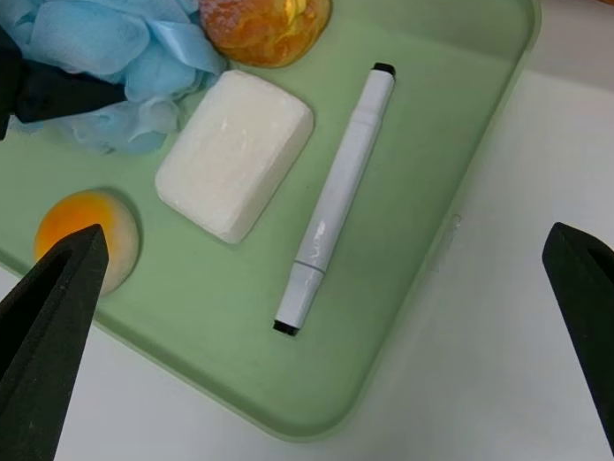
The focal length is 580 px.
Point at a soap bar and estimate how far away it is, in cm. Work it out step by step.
Pixel: (239, 142)
Endpoints: (190, 219), (276, 86)
Span in pixels = √((276 - 190)² + (219 - 86)²) = 158 px
Physical span ≈ 8.6 cm
Depth = focal length × physical span / span in pixels = 580 × 8.6 / 158 = 31.6 cm
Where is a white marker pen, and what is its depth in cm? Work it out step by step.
Pixel: (310, 265)
Endpoints: (284, 333), (386, 64)
Span in pixels = √((386 - 284)² + (333 - 64)²) = 288 px
Physical span ≈ 15.2 cm
Depth = focal length × physical span / span in pixels = 580 × 15.2 / 288 = 30.6 cm
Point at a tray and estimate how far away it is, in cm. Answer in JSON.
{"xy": [435, 14], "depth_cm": 31.7}
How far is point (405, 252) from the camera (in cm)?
29.5
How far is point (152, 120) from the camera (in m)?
0.334
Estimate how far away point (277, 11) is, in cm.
30.4
